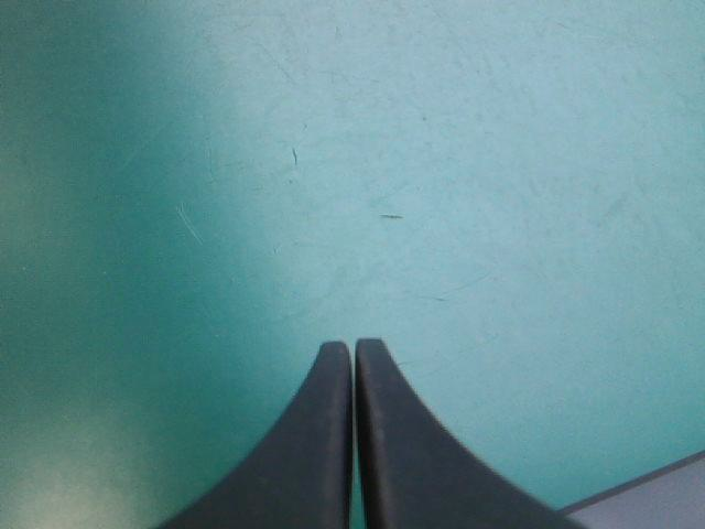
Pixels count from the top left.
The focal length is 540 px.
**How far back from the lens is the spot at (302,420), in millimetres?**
It's about 84 millimetres away.

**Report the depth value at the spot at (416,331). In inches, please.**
8.6 inches.

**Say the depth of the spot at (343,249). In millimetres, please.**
Its depth is about 227 millimetres.

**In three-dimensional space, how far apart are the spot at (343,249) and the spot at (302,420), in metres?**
About 0.145 metres.

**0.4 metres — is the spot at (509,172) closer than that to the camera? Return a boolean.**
True

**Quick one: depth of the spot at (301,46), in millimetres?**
Estimated at 255 millimetres.

